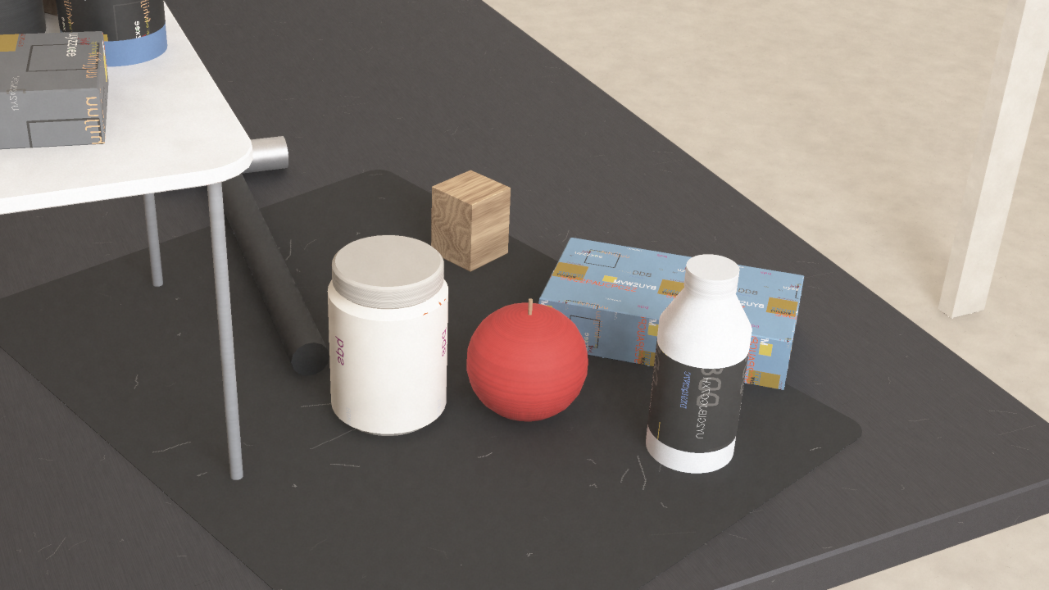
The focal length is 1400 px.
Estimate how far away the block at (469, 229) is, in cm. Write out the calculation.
Real size ≈ 7.5 cm
Edges: (469, 270), (471, 170)
Size in pixels = sqrt((471 - 469)^2 + (270 - 170)^2) = 100 px
Depth = focal length * real size / size in pixels = 1400 * 7.5 / 100 = 105.0 cm
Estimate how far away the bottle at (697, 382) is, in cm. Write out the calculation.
Real size ≈ 13.2 cm
Edges: (685, 471), (715, 255)
Size in pixels = sqrt((715 - 685)^2 + (471 - 255)^2) = 218 px
Depth = focal length * real size / size in pixels = 1400 * 13.2 / 218 = 84.8 cm
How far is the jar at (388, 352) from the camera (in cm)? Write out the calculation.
Real size ≈ 12.0 cm
Edges: (388, 235), (388, 435)
Size in pixels = 435 - 235 = 200 px
Depth = focal length * real size / size in pixels = 1400 * 12.0 / 200 = 84.0 cm
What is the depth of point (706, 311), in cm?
78.5
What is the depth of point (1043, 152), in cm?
288.3
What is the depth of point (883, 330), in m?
0.980
